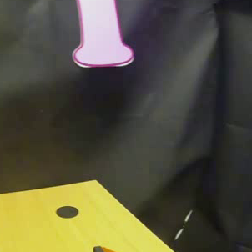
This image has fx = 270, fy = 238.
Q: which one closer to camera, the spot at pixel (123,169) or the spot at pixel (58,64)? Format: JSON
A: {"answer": "spot at pixel (58,64)"}
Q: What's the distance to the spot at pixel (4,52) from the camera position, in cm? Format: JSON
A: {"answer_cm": 53.0}
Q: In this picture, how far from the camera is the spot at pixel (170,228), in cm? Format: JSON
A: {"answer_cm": 95.9}
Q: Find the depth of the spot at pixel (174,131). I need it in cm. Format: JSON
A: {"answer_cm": 81.3}
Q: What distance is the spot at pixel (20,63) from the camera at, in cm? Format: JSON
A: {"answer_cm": 55.5}
